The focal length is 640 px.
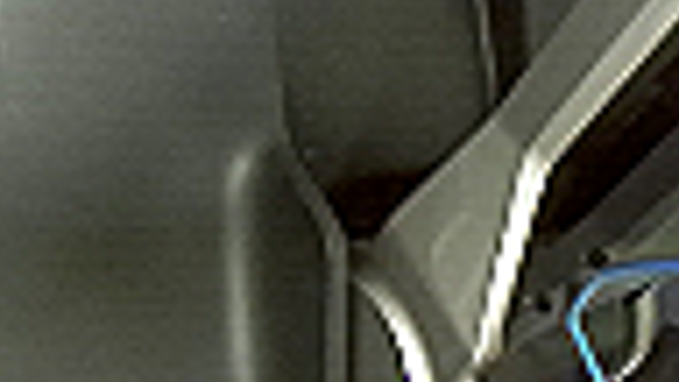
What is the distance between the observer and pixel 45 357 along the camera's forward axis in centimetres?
27.2

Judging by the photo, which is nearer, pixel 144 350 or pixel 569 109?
pixel 569 109

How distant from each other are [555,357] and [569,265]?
0.319 ft

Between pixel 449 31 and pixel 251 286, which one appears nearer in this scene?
pixel 251 286

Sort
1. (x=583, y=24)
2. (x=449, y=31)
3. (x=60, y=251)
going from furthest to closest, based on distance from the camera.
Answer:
(x=449, y=31) → (x=60, y=251) → (x=583, y=24)

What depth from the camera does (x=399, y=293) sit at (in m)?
0.297

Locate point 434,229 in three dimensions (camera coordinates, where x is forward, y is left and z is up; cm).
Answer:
(28.1, -4.3, -1.7)

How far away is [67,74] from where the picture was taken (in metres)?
0.265

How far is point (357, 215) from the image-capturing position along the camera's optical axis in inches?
15.69

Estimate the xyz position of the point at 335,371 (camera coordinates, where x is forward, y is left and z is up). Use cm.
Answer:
(31.0, 0.1, -8.8)

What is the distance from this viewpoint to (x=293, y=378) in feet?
1.060

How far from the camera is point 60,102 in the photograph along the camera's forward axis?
265 mm

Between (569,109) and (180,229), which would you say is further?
(180,229)

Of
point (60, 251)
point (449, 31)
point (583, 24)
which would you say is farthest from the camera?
point (449, 31)

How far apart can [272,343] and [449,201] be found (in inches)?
4.67

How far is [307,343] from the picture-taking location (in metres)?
0.315

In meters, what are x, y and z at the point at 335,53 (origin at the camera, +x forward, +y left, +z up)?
(0.377, 0.002, 0.082)

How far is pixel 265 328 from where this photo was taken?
1.054ft

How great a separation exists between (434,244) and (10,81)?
0.607ft

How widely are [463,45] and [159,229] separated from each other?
25.2 centimetres

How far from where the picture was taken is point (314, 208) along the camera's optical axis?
0.300 meters

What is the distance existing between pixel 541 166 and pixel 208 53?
0.159 metres

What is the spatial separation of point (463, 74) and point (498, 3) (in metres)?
0.057
